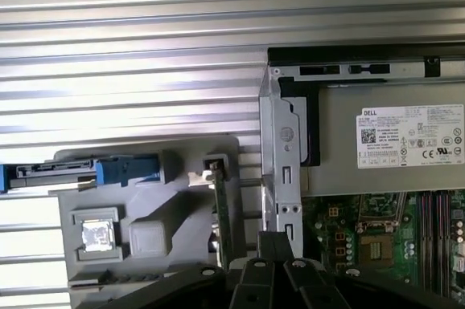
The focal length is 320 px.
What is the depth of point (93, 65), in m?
0.373
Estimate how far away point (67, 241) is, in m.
0.373
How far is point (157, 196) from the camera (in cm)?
37.3
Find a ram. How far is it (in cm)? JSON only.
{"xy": [220, 217], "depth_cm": 30.2}
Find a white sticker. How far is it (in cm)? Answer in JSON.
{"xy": [412, 136], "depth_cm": 22.4}
